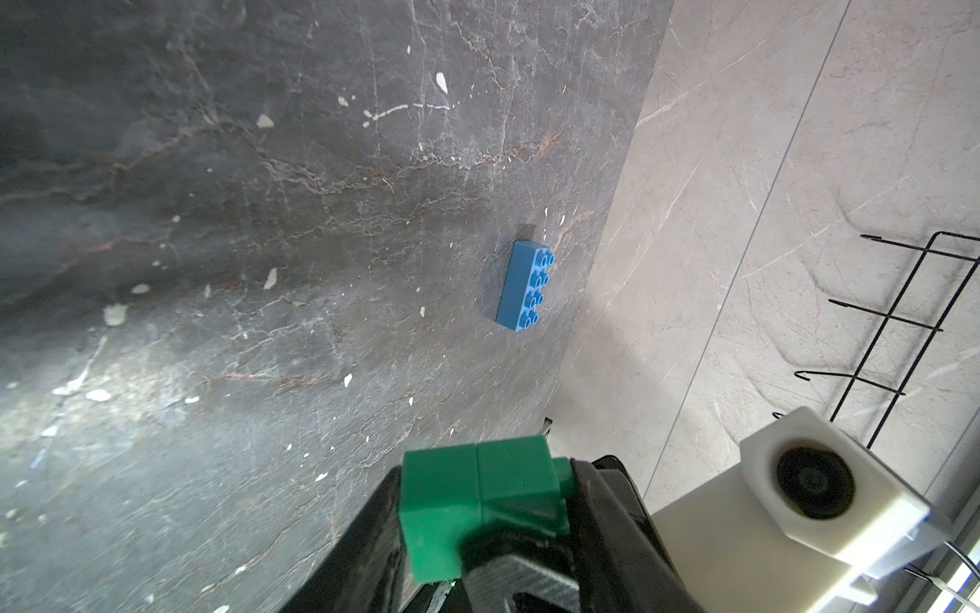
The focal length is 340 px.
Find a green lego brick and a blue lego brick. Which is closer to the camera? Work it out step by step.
Green lego brick: pixel (478, 499), depth ≈ 7.4 cm
Blue lego brick: pixel (521, 287), depth ≈ 25.6 cm
Depths: 7.4 < 25.6
Closer to the camera: green lego brick
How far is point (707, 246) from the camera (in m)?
0.48
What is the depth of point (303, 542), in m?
0.17
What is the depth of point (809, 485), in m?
0.10
